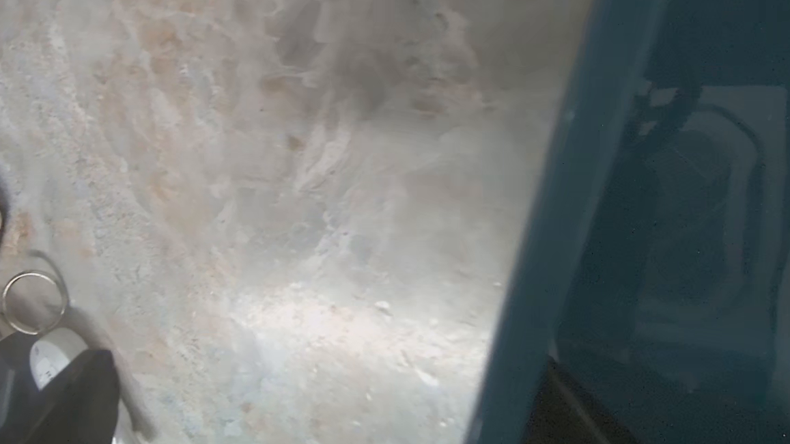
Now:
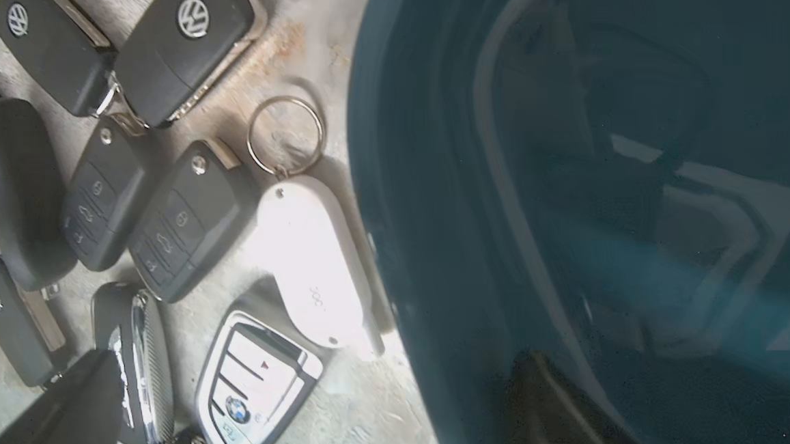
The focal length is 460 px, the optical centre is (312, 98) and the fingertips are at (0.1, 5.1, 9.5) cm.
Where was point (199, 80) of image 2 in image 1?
out of view
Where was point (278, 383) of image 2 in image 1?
out of view
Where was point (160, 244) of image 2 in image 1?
out of view
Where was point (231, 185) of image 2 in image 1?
[1, 354]
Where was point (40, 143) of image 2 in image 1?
out of view
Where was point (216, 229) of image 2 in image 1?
[4, 393]
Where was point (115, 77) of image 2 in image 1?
out of view
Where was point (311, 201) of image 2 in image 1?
[56, 351]
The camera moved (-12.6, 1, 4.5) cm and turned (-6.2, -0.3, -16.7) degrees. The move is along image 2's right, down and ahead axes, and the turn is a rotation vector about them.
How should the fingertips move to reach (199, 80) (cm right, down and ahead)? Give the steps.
In image 1: out of view, so can't triangulate
Depth by eye ≈ 16.0 cm
Right of the camera = (x - centre x) * depth / focal length = (199 - 312) * 16.0 / 460 = -3.9 cm
Down from the camera = (y - centre y) * depth / focal length = (80 - 98) * 16.0 / 460 = -0.6 cm
Offset = (right, down, depth) - fingertips = (-3.9, -0.6, 16.0) - (0.1, 5.1, 9.5) = (-4.0, -5.7, 6.5) cm
Between the fingers? no
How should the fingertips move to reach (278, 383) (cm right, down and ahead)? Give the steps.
In image 1: out of view, so can't triangulate
Depth by eye ≈ 17.0 cm
Right of the camera ≈ -1.2 cm
Down from the camera ≈ 9.8 cm
Offset = (right, down, depth) - fingertips = (-1.2, 9.8, 17.0) - (0.1, 5.1, 9.5) = (-1.3, 4.7, 7.5) cm
Between the fingers? no
